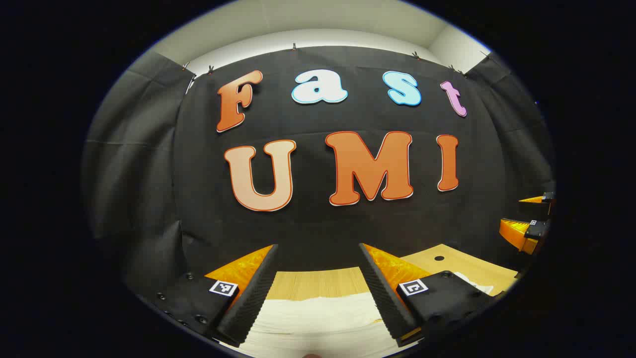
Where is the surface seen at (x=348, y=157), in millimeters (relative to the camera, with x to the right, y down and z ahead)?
(118, -106, 590)

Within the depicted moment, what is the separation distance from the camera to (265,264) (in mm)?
102

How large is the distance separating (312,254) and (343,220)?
0.827ft

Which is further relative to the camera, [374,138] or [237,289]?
[374,138]

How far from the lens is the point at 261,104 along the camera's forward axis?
0.603 m

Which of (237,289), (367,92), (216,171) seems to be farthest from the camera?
(216,171)

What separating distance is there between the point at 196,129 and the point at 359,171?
0.852 m

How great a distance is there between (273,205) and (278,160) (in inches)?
8.40

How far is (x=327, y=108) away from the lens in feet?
1.912

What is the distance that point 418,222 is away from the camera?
0.611m

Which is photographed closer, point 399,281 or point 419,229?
point 399,281

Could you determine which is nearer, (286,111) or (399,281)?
(399,281)

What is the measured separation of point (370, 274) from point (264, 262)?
0.269ft

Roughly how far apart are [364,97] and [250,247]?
3.156ft

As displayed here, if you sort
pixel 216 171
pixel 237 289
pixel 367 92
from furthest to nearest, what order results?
pixel 216 171 > pixel 367 92 > pixel 237 289

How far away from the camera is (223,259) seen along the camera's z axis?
2.202 feet

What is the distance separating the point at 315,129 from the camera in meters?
0.595

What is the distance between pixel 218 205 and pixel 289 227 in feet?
1.258

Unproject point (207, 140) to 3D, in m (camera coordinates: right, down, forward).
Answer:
(-0.569, -0.245, 0.662)

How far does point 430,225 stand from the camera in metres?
0.616

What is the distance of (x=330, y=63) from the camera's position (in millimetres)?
563

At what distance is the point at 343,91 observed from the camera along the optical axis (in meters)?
0.570

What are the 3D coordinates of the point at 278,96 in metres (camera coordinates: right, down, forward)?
(-0.168, -0.432, 0.593)
